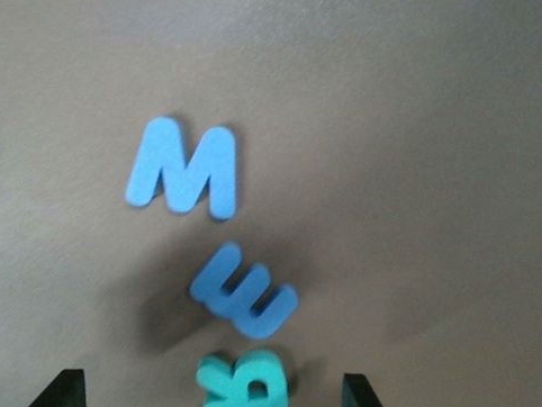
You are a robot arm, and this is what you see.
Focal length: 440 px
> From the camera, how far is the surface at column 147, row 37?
14.7 centimeters
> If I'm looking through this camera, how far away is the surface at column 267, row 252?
16.3 centimeters
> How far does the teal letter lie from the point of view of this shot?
16.4 centimeters
